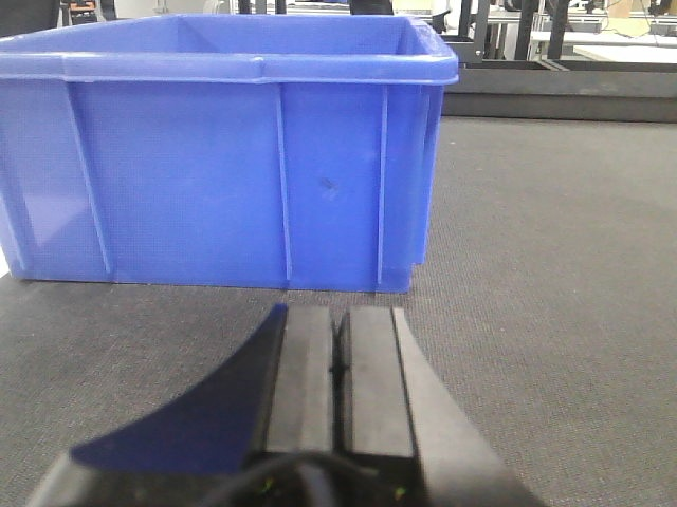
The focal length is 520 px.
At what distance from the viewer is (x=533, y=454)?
0.26 metres

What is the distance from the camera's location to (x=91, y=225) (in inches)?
14.99

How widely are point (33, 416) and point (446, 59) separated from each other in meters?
0.30

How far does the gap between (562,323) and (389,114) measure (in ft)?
0.62

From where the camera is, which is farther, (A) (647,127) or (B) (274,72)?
(A) (647,127)

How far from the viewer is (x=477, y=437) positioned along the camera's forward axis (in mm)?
79

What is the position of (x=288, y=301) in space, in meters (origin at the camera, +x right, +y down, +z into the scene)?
(-0.028, 0.052, 0.384)

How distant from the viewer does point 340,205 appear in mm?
362

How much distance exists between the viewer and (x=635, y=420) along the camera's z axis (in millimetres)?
280

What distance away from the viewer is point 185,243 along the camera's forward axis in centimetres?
38.3

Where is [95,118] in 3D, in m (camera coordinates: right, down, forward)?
(-0.149, -0.073, 0.340)

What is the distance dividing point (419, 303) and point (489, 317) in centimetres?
5.0

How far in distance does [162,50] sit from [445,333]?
0.53 m

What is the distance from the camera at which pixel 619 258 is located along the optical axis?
0.46m

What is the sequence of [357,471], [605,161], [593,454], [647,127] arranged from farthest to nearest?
[647,127] → [605,161] → [593,454] → [357,471]

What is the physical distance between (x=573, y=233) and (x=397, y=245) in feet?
0.73

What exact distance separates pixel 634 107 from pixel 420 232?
71.5 cm

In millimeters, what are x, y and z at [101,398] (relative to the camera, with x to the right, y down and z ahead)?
(-124, 93, 291)

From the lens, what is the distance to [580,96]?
91.6cm

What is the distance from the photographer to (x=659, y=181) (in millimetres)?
640

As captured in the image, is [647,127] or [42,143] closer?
[42,143]

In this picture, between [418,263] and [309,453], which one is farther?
[418,263]

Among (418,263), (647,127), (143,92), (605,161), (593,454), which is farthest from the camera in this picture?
(647,127)
